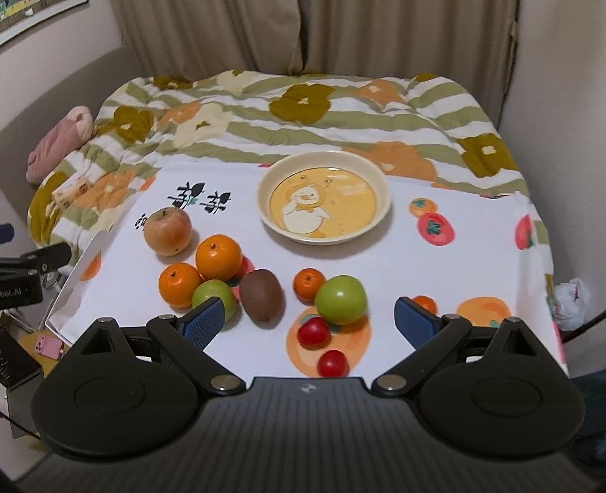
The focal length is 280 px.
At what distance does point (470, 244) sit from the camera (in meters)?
0.365

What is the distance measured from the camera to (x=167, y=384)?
0.168 ft

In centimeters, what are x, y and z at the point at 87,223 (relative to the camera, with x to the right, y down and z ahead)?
(-72.2, -3.1, 72.5)

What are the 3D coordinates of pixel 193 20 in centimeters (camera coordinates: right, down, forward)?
(-61.5, -115.4, 111.6)

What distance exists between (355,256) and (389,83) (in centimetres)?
106.9

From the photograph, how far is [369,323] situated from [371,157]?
59.3 centimetres

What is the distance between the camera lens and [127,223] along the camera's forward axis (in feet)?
1.455

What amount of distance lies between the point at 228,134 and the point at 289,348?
832mm

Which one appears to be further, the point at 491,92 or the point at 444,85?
the point at 491,92

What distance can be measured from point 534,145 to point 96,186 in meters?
1.737

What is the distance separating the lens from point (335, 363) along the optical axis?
25.9cm

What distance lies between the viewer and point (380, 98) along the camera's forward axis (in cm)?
102.8

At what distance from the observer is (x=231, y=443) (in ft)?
0.125

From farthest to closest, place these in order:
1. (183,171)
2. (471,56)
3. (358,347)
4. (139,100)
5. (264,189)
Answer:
1. (139,100)
2. (471,56)
3. (183,171)
4. (264,189)
5. (358,347)

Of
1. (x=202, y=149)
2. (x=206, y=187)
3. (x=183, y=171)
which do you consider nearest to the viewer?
(x=206, y=187)

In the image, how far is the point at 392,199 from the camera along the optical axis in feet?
1.426

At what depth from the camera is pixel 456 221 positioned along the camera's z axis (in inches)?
15.53

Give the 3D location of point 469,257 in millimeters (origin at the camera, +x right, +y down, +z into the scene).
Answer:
(230, 35, 351)

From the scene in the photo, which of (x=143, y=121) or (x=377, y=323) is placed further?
(x=143, y=121)

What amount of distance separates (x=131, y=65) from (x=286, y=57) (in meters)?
1.003

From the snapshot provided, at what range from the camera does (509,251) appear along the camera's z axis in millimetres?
346

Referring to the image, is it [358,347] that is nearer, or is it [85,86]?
[358,347]

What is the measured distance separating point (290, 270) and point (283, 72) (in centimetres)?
120.2
